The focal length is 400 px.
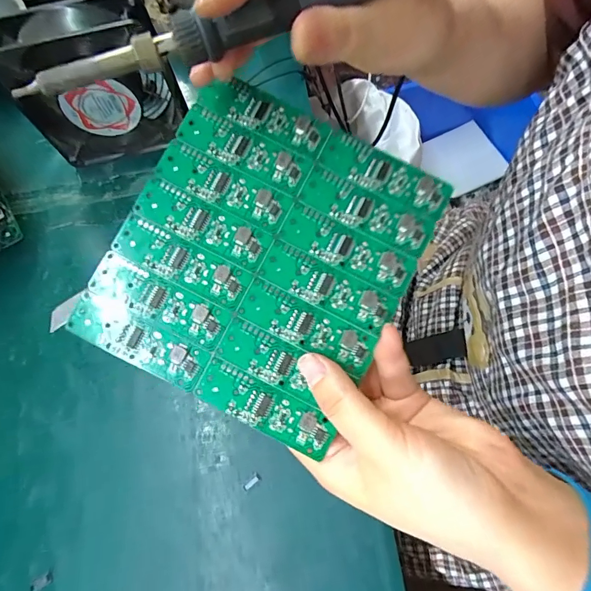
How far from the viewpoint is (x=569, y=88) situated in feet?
0.74

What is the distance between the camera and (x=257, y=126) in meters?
0.20

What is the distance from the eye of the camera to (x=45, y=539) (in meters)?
0.28

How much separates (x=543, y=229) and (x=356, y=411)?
0.454 feet

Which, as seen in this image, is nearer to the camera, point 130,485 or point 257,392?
point 257,392

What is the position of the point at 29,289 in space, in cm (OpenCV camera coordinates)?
(-22.7, -0.5, 34.1)

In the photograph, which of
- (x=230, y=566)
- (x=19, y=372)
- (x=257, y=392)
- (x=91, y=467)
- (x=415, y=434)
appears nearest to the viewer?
(x=415, y=434)

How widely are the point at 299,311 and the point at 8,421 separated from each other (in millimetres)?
267

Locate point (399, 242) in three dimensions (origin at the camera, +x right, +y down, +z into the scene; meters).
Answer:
(0.052, -0.026, 0.200)

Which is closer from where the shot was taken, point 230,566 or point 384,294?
point 384,294

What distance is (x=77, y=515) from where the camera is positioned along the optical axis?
0.28 m

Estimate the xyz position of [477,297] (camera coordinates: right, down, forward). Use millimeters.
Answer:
(128, 2, 281)

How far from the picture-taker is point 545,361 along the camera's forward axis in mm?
201

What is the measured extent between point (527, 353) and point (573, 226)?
6.8 cm

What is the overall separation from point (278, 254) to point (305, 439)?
89 millimetres

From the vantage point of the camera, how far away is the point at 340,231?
0.20 meters

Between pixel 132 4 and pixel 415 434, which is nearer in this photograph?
pixel 415 434

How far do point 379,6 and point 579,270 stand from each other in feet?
0.50

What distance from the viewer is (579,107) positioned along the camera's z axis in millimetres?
215

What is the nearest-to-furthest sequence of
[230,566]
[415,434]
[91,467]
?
[415,434] < [230,566] < [91,467]

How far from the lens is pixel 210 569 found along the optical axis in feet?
0.86

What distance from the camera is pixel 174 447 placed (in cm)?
28.8

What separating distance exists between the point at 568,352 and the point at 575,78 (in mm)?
153
